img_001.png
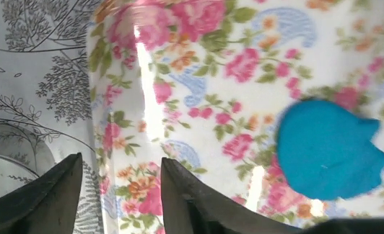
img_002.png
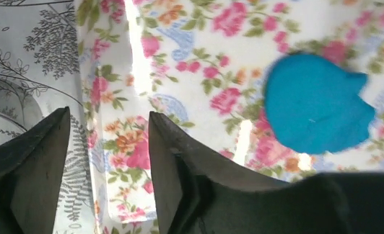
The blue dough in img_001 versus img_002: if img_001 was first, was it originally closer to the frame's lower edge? Yes
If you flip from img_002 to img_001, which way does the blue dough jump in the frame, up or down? Down
